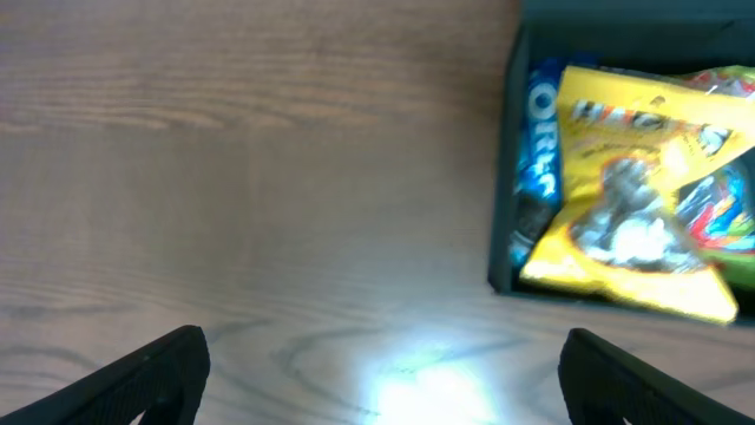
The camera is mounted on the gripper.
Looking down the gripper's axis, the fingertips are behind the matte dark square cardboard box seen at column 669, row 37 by 20 centimeters.
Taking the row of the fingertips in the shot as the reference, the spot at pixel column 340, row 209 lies above it.
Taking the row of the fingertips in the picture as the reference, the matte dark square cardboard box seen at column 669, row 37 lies above it.
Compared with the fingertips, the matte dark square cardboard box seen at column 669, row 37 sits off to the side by 19 centimeters right.
